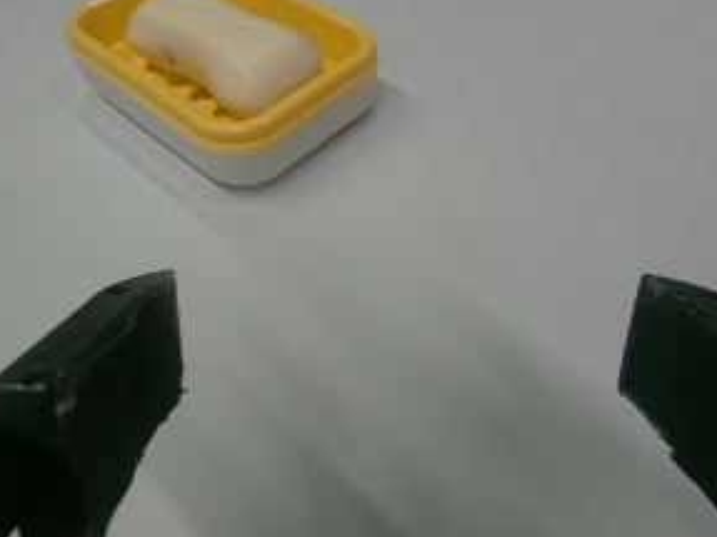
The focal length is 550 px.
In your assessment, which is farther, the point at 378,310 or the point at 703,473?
the point at 378,310

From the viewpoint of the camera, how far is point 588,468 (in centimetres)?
16.6

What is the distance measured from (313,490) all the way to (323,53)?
7.57 inches

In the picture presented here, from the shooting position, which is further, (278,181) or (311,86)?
(278,181)

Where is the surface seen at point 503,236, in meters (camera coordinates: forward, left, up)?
(0.218, -0.058, 0.013)

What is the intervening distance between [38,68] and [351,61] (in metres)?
0.177

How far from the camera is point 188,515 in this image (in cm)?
15.7

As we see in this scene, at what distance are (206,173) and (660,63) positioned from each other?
0.238 m

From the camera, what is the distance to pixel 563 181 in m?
0.236

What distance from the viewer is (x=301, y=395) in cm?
17.9

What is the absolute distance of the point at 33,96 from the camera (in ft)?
0.884

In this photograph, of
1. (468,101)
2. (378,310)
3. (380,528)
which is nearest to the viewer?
(380,528)

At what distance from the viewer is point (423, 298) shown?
20.1cm

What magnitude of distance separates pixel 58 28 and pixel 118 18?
7.3 centimetres

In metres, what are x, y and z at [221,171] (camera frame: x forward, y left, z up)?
(0.214, 0.054, 0.038)

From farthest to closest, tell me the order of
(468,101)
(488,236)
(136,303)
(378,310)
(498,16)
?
(498,16)
(468,101)
(488,236)
(378,310)
(136,303)

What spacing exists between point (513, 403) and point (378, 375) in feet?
0.147

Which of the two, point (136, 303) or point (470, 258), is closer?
point (136, 303)

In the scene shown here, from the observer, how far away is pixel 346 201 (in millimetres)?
229

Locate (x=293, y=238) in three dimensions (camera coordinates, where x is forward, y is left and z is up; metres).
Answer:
(0.217, 0.026, 0.012)

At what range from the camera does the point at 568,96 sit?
27.0 cm

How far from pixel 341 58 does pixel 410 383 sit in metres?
0.152

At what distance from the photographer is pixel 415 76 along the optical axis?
0.279m
